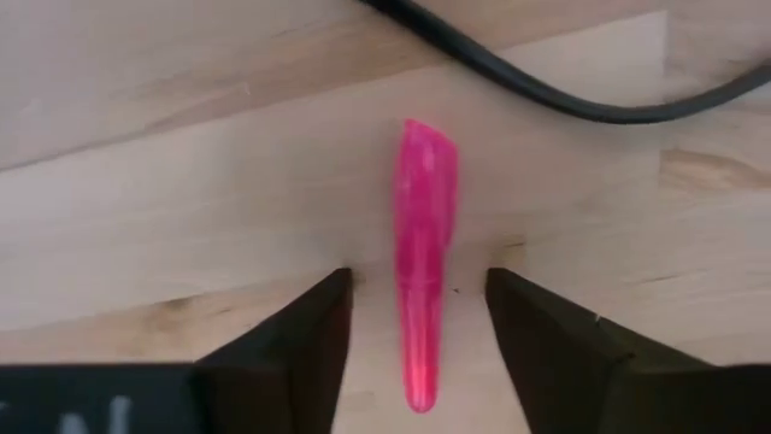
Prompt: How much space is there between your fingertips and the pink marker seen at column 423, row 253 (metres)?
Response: ~0.015 metres

